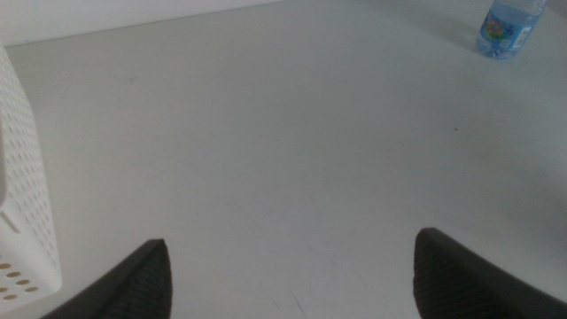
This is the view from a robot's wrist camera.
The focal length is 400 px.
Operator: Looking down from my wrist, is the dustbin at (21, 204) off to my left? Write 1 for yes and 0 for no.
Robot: 1
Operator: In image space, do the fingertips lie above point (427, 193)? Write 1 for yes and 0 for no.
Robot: 0
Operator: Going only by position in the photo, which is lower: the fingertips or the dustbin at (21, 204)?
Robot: the fingertips
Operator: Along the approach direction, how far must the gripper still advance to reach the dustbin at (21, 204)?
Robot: 165 mm
